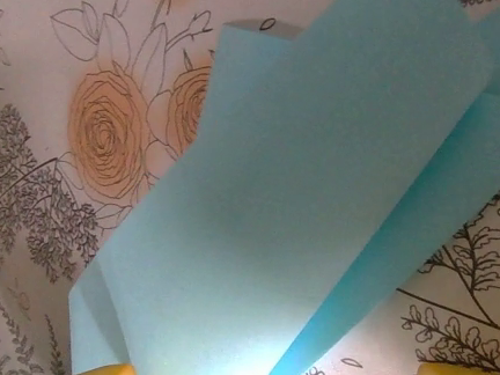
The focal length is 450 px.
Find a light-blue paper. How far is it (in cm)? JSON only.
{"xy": [357, 138], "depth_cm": 8.7}
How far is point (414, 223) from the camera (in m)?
0.087
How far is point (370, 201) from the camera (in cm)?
8.9
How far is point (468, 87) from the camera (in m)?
0.077
